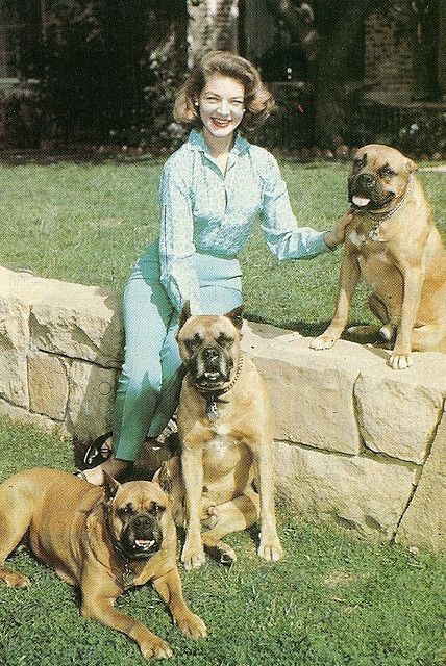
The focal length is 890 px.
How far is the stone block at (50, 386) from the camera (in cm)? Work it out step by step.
Endpoints: (46, 353), (49, 418)
Real size ≈ 34.9 cm
Size in the image = sqrt((49 - 46)^2 + (418 - 353)^2) = 65 px
Depth = focal length * real size / size in the image = 890 * 34.9 / 65 = 477.9 cm
